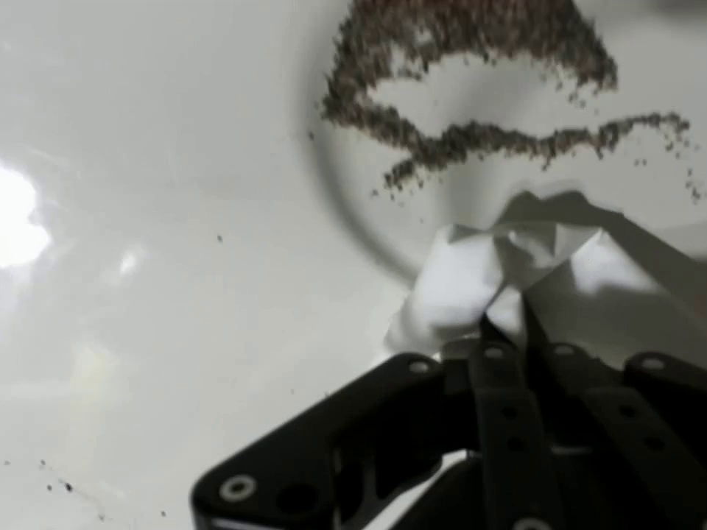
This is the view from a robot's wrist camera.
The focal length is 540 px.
1. For this image, determine the depth of the surface at column 476, row 458. (in m) Answer in a sentence.
It's about 0.091m away.
2. farther from camera: the surface at column 521, row 291 than the surface at column 676, row 506? Yes or no?
yes
3. Find the difference in distance from the camera, the surface at column 178, row 476 versus the surface at column 554, row 162. (in m) Tell me briefly.
Close to 0.037m.
4. Compute the depth of the white napkin seen at column 454, row 283 in camera coordinates. (in m) Tell me briefly.
Looks like 0.143m.
5. At what distance from the camera does the surface at column 546, row 196 appear in m? Tell me briefly.
Around 0.157m.
6. What's the range from the camera to the surface at column 613, row 146 in m? Tell me briefly.
0.152m or so.
7. Not the pixel distance, the real one: how far is the surface at column 546, row 196 from the white napkin seen at column 454, row 283 in m? Tell me briefly.
Just about 0.042m.
